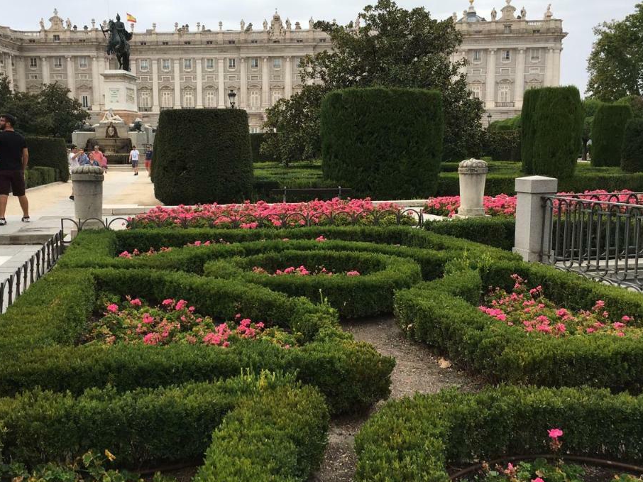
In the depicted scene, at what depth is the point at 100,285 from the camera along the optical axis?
612 cm

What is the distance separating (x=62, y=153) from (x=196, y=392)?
23552 mm

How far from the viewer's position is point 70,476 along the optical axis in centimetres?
299

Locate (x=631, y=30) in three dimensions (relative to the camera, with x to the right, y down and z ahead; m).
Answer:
(23.79, -16.18, 54.15)

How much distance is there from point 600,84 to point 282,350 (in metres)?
59.6

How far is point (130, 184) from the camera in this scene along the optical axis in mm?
20739

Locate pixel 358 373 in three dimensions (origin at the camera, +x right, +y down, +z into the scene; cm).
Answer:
(21, 75, 388)

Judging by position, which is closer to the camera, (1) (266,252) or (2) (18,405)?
(2) (18,405)

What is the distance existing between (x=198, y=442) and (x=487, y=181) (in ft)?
46.5

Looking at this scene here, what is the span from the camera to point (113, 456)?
3.18 meters

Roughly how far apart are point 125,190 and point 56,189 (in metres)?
3.54

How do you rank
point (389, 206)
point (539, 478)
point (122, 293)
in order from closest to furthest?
point (539, 478), point (122, 293), point (389, 206)

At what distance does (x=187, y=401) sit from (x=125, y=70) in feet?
125

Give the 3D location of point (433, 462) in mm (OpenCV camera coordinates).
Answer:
(458, 904, 2804)

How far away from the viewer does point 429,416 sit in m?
3.19

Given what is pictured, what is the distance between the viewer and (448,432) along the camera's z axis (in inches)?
124

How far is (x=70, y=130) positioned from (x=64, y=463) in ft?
186

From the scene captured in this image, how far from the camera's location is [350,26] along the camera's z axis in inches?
838

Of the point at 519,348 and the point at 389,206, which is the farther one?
the point at 389,206

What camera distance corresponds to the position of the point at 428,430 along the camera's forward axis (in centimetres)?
305

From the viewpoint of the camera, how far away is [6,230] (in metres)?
9.91

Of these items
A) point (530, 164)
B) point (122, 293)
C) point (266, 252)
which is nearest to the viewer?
point (122, 293)
